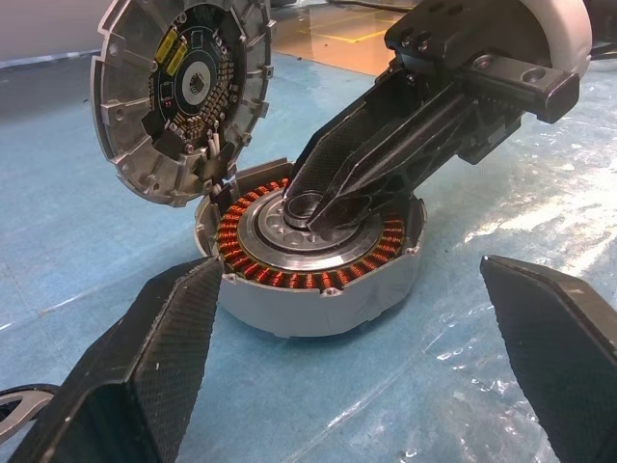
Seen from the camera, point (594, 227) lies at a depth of 0.198 m.
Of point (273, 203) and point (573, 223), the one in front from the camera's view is point (273, 203).
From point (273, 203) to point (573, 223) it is 0.162 m.
